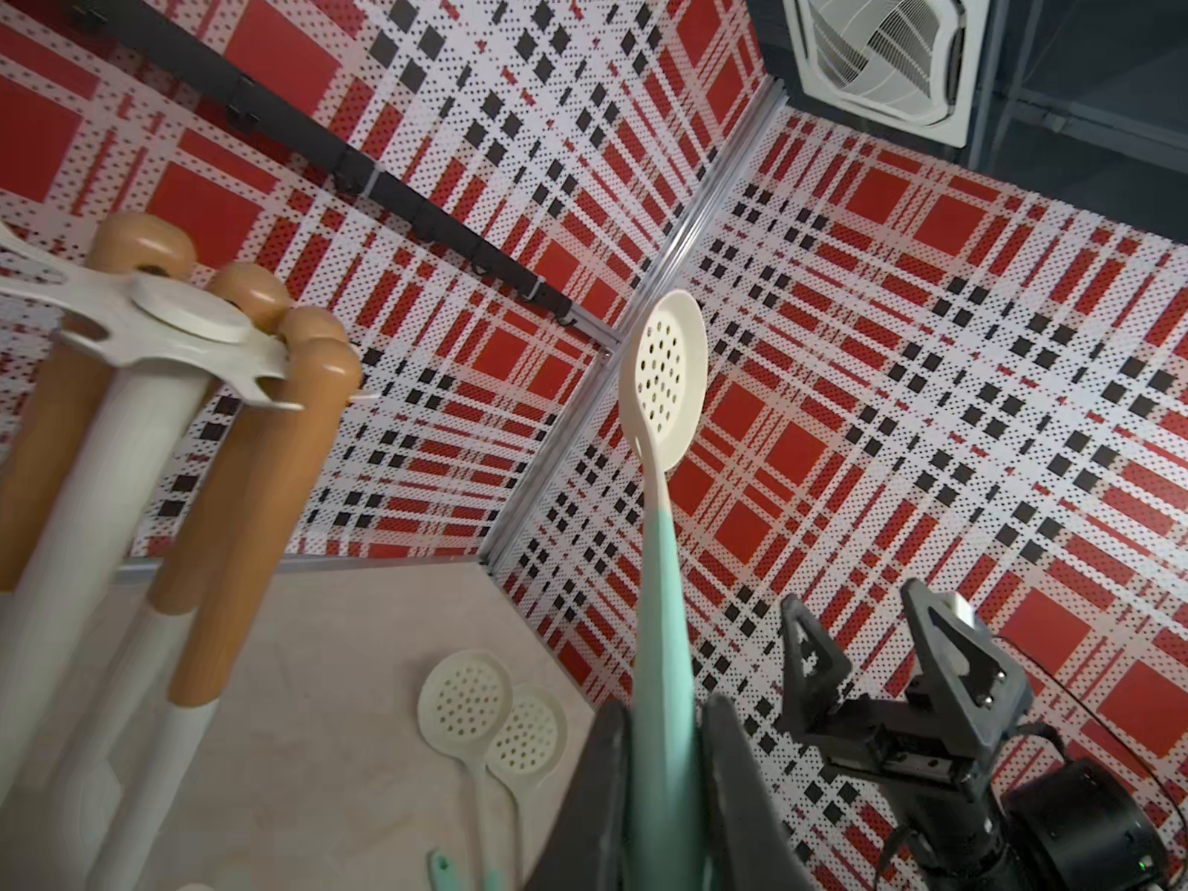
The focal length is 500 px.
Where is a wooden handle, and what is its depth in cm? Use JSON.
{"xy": [324, 369], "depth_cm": 15.4}
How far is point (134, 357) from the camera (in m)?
0.13
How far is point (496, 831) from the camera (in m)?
0.51
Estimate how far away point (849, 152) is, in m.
0.79
